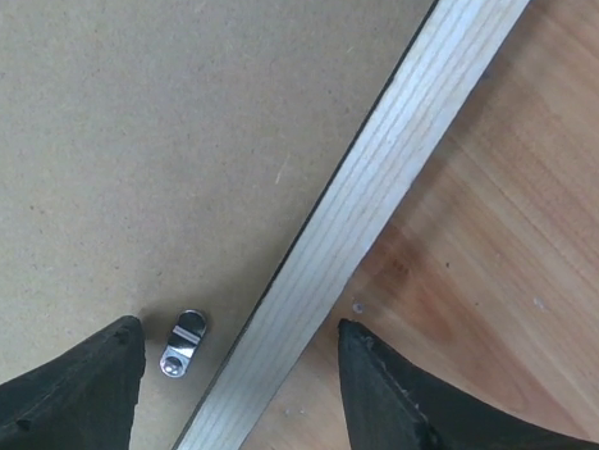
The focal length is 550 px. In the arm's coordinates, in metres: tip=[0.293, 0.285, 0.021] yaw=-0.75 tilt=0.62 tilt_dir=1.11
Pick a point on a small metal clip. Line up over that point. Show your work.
Small metal clip: pixel (188, 331)
Spot straight below the gripper: (242, 331)
Gap right in the picture ≈ -0.016 m
Gap up in the picture ≈ -0.001 m
Picture right, in the arm's axes = (cos(yaw), sin(yaw)) = (cos(-0.75), sin(-0.75)) = (0.732, -0.682)
Picture up, in the arm's axes = (-sin(yaw), cos(yaw)) = (0.682, 0.732)
Move = gap right * picture right + gap up * picture up = -0.016 * (0.732, -0.682) + (-0.001) * (0.682, 0.732) = (-0.012, 0.010) m
Target = tip + move = (0.293, 0.285) + (-0.012, 0.010) = (0.281, 0.295) m
Distance to move = sqrt((-0.012)^2 + 0.010^2) = 0.016 m
Lined up to begin with (within 0.02 m)? 0.016 < 0.02, so yes
